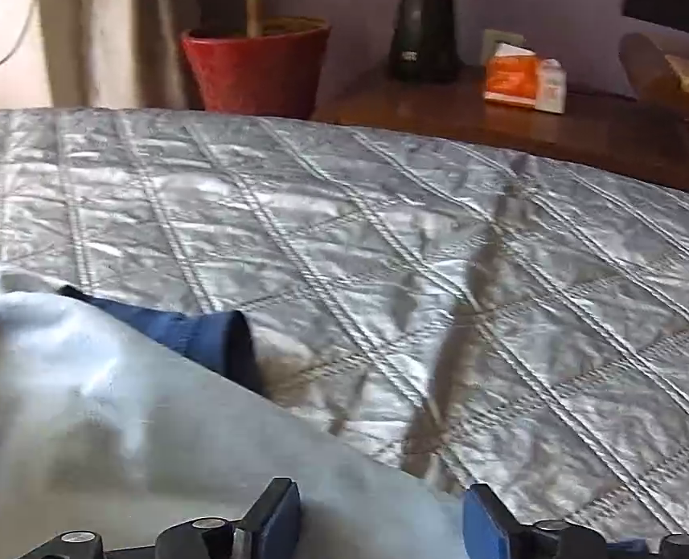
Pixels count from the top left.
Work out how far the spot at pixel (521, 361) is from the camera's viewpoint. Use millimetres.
~223 mm
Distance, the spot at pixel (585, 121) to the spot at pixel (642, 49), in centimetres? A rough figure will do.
~16 cm
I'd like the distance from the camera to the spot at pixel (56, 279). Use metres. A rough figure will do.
~0.28 m
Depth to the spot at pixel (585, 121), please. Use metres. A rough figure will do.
~0.83 m
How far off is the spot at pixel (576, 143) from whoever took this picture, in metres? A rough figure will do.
~0.76 m
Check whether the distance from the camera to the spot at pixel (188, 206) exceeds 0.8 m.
no
